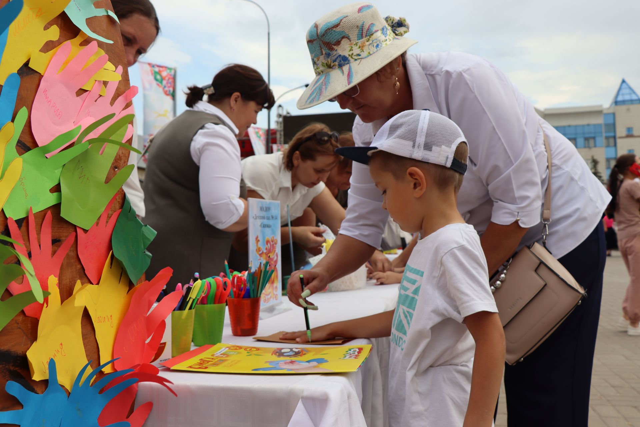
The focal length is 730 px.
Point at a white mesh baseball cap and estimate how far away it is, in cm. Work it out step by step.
Pixel: (415, 140)
Opposite edges: (335, 150), (464, 139)
Span in the image = √((464 - 335)² + (150 - 139)²) = 129 px
True span ≈ 25.0 cm
Depth = focal length · true span / span in the image = 730 · 25.0 / 129 = 141.5 cm
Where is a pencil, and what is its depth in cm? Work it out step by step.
Pixel: (306, 311)
Opposite edges: (301, 274), (310, 342)
Span in the image = √((310 - 301)² + (342 - 274)²) = 69 px
True span ≈ 14.3 cm
Depth = focal length · true span / span in the image = 730 · 14.3 / 69 = 151.3 cm
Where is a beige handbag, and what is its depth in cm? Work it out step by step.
Pixel: (534, 292)
Opposite edges: (522, 360), (545, 135)
Span in the image = √((545 - 522)² + (360 - 135)²) = 226 px
True span ≈ 49.0 cm
Depth = focal length · true span / span in the image = 730 · 49.0 / 226 = 158.3 cm
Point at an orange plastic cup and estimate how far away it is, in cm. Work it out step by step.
Pixel: (244, 316)
Opposite edges: (244, 298), (244, 336)
Span in the image = 336 - 298 = 38 px
True span ≈ 8.2 cm
Depth = focal length · true span / span in the image = 730 · 8.2 / 38 = 157.5 cm
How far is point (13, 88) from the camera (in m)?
1.022
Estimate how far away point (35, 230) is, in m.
1.062
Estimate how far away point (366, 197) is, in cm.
189.1
